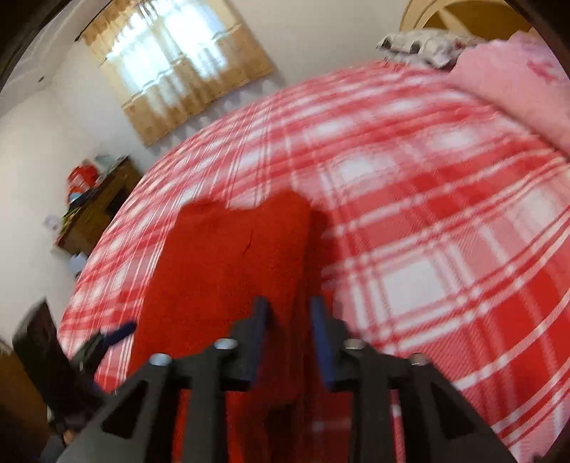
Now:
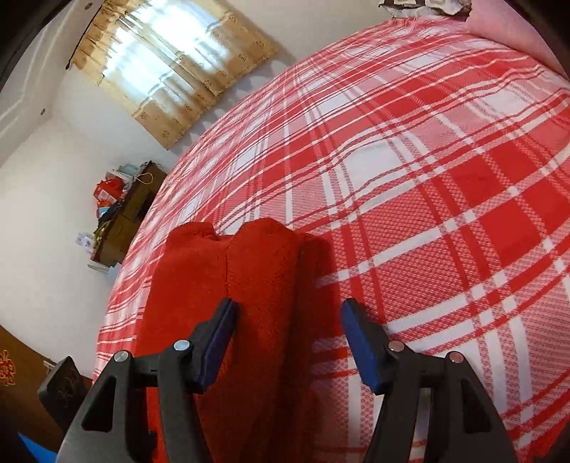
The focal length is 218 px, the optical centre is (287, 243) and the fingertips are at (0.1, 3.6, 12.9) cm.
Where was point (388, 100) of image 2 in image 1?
[372, 129]
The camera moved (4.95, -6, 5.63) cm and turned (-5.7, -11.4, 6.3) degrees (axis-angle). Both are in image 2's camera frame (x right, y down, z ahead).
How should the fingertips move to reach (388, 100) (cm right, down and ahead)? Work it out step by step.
Same point in image 1: (372, 129)
Lens distortion: too large to triangulate
Depth ≈ 17.0 cm
Right of the camera ≈ 10.3 cm
Down from the camera ≈ -14.6 cm
Offset = (right, down, depth) - fingertips = (10.3, -14.6, 17.0) - (0.1, 3.6, 12.9) = (10.2, -18.2, 4.1) cm
Is that point where the fingertips would close? no
